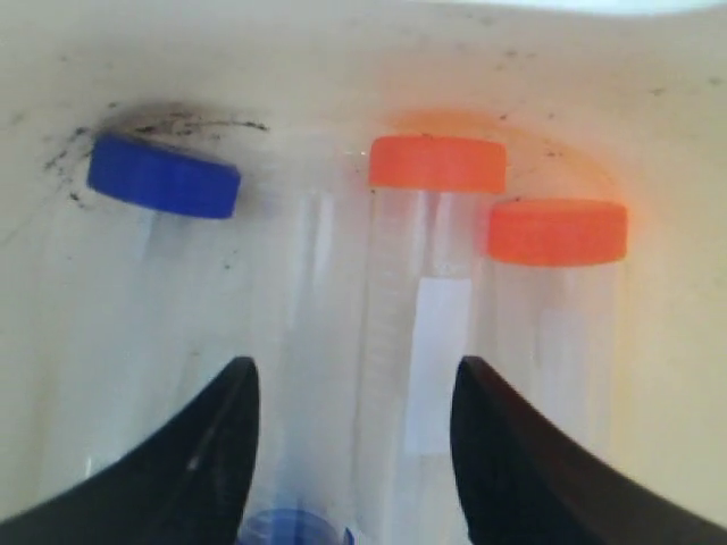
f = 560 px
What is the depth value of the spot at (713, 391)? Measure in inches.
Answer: 6.7 inches
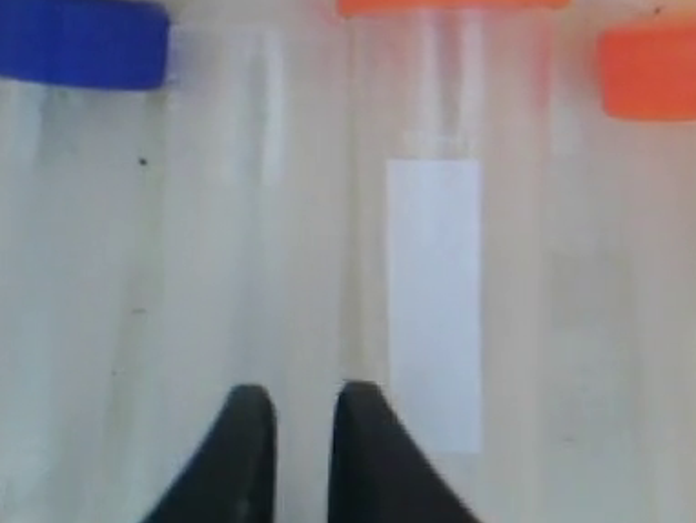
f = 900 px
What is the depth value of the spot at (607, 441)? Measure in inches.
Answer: 6.2 inches
